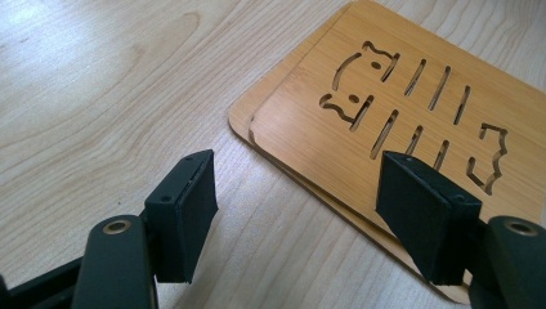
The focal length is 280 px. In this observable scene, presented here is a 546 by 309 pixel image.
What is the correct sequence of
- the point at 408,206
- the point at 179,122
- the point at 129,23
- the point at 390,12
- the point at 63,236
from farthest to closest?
the point at 390,12 → the point at 129,23 → the point at 179,122 → the point at 63,236 → the point at 408,206

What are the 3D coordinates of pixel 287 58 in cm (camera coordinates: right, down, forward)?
(0.8, -5.5, 16.0)

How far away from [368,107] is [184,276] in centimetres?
12.7

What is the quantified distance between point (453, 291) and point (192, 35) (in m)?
0.183

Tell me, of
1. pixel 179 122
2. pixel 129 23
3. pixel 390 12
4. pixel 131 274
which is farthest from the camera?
pixel 390 12

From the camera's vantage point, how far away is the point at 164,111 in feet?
0.454

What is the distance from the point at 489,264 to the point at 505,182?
4.22 inches

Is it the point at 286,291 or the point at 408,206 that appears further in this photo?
the point at 286,291

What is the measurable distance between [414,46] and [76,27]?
198 mm

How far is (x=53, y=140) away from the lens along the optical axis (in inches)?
4.89

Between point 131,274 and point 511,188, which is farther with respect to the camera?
point 511,188

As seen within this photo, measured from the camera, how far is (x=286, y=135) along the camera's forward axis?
134 mm

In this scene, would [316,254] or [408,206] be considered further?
[316,254]

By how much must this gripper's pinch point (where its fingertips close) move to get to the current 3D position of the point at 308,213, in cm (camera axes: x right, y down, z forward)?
(0.6, 1.9, 1.3)

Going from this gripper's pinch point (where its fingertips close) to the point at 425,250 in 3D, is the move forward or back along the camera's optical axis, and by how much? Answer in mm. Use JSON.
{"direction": "back", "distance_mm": 40}

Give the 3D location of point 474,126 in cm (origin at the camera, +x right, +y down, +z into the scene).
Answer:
(11.1, -1.5, 15.2)

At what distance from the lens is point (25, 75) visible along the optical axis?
0.136 m

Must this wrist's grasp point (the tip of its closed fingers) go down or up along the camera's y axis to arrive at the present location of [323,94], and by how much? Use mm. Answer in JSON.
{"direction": "up", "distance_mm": 39}

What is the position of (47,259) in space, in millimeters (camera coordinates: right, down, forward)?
(-85, 39, 104)

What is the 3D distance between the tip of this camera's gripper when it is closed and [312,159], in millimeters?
19

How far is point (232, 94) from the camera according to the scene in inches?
5.84

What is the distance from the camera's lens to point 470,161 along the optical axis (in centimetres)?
14.4

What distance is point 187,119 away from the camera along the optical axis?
0.138m

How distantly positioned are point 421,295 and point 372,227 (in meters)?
0.034

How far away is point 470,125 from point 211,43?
15.3 cm

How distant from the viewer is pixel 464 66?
0.173 metres

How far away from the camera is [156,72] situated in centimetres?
14.8
